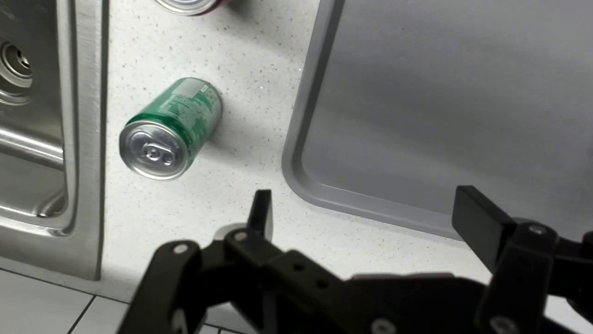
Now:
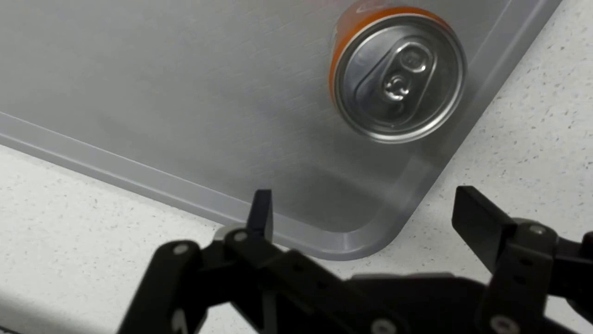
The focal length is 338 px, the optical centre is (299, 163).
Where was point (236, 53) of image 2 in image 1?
[541, 131]
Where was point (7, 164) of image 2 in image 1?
[320, 221]
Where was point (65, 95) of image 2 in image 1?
[390, 171]
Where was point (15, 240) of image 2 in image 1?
hidden
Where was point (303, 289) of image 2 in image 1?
on the gripper
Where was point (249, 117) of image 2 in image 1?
[537, 172]
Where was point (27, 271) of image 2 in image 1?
hidden
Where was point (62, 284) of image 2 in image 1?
hidden
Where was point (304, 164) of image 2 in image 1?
[572, 201]
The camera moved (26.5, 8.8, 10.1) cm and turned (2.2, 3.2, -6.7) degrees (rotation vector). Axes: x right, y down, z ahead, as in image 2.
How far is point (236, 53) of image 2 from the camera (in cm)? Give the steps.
Match in image 1: (541, 131)
Lens distortion: small
Without the rotation = (541, 131) rotated by (-2.2, -3.2, 6.7) degrees = (514, 171)
Shift in x = 514 - 236 = 278 px
Pixels from centre = 514 - 299 = 215 px
Depth = (focal length · move right - pixels from centre · move ahead) / shift = (338 · 26.5 - 215 · 10.1) / 278 = (8957 - 2171.5) / 278 = 6785.5 / 278 = 24.4 cm
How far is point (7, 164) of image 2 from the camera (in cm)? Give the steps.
Match in image 1: (320, 221)
Lens distortion: small
Without the rotation = (320, 221) rotated by (-2.2, -3.2, 6.7) degrees = (294, 235)
Shift in x = 294 - 7 = 287 px
Pixels from centre = 294 - 299 = -5 px
Depth = (focal length · move right - pixels from centre · move ahead) / shift = (338 · 26.5 - (-5) · 10.1) / 287 = (8957 - (-50.5)) / 287 = 9007.5 / 287 = 31.4 cm
